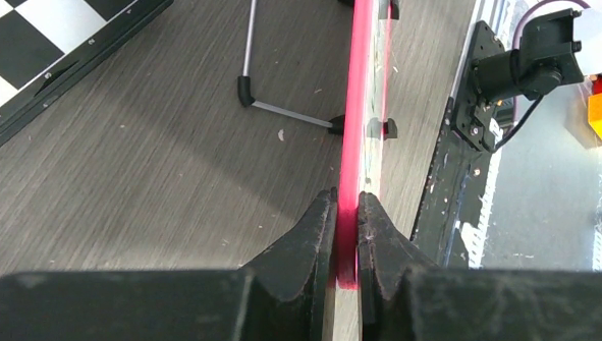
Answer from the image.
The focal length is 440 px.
- Please identify which of point (337, 118) and point (570, 216) is nearest the camera.
- point (337, 118)
- Check whether the distance from the camera to point (541, 151) exceeds 2 m.
- no
- From the camera, how far is point (244, 84)? A rough figure will do.
- 0.37 m
- How far away does point (599, 252) sit from the point where this was shot? A rough figure will do.
- 0.79 m
- I'd like to know the distance between point (533, 259) and point (599, 252). A rough figure will do.
- 0.27 m
- Looking at this photo, what's the depth of point (335, 58)? A rough figure will do.
- 0.45 m
